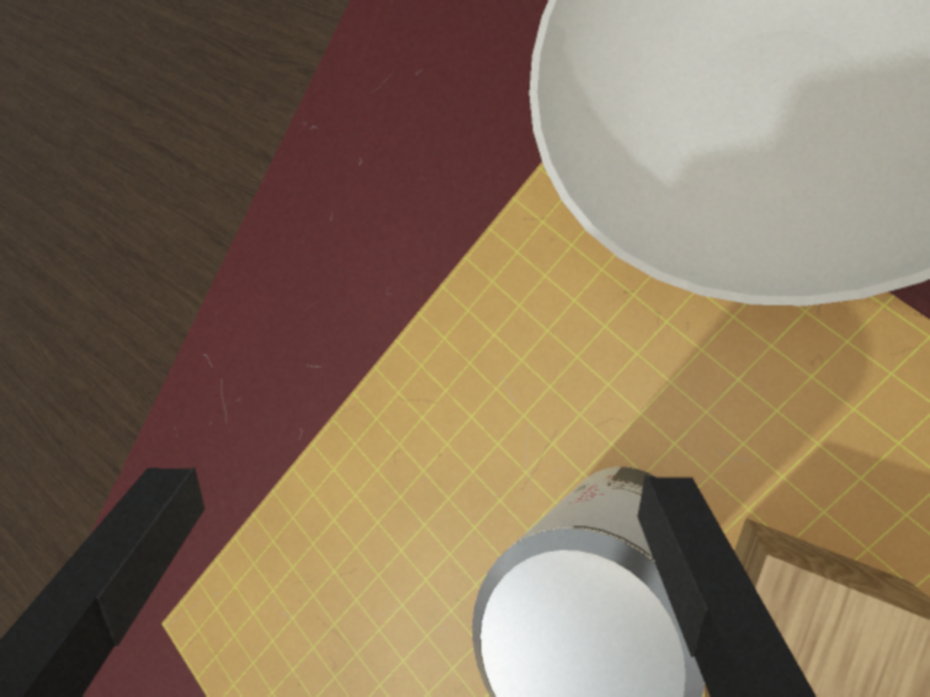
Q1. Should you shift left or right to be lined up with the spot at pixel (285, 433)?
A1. Easy: left.

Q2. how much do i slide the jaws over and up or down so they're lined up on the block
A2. Jog 124 millimeters right and 66 millimeters down.

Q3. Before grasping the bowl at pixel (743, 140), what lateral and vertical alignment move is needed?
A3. You'd go 129 millimeters right and 59 millimeters up.

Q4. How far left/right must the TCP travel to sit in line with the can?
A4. Approximately 36 millimeters right.

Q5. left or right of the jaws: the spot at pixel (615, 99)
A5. The answer is right.

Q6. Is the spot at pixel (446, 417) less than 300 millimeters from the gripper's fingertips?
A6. yes

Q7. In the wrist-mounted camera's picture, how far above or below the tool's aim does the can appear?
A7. Jog 25 millimeters down.

